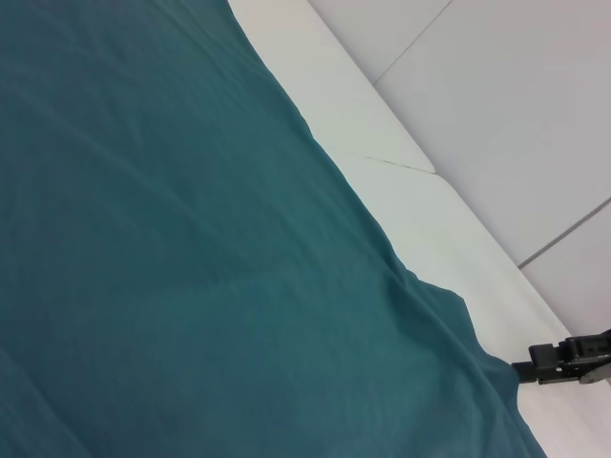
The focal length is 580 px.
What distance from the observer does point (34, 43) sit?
393mm

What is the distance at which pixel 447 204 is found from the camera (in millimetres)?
812

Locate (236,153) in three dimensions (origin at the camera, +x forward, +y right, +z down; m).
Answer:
(0.483, -0.052, -0.066)

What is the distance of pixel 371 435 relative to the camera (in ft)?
1.175

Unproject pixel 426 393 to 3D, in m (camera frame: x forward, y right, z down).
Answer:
(0.428, 0.093, 0.118)

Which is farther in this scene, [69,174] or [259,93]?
[259,93]

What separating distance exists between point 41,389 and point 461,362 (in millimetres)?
333

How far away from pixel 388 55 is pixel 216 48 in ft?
1.417

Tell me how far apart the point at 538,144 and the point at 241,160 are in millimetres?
517

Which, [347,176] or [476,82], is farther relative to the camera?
[476,82]

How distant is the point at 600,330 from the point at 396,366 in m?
0.479

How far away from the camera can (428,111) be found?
919 mm

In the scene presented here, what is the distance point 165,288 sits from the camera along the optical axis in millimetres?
322

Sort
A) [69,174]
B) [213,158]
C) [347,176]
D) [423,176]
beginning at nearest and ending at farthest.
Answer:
[69,174] → [213,158] → [347,176] → [423,176]

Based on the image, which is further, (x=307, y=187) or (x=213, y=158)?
(x=307, y=187)

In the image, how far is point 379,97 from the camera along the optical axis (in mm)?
950

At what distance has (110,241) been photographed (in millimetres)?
317

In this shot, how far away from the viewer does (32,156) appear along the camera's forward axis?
12.66 inches

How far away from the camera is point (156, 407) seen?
0.268m

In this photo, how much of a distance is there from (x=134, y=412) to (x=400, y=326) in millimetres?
263

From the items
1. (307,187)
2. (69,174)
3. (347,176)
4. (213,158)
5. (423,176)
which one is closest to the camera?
(69,174)

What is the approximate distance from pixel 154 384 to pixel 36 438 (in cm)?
6.2

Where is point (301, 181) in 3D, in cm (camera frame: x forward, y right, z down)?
(53.0, 0.2, -4.7)
